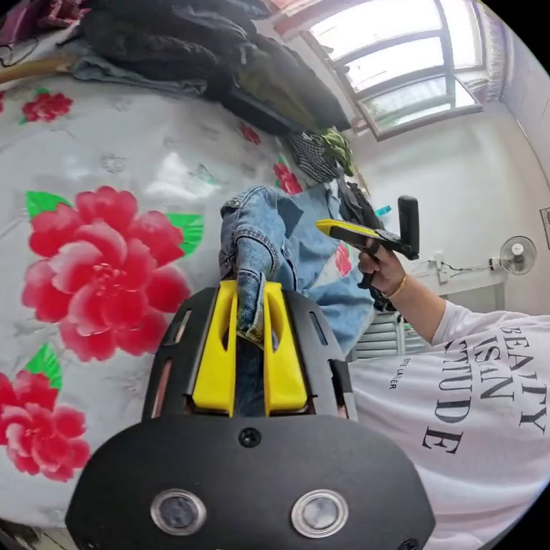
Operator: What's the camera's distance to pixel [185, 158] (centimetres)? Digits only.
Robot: 30.4
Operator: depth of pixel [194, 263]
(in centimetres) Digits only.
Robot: 28.2
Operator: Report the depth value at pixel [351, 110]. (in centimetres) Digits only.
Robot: 186.1
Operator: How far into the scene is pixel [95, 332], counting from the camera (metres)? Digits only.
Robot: 0.156
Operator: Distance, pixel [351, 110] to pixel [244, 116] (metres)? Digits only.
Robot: 2.274
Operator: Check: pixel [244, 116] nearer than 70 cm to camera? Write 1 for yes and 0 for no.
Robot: 1
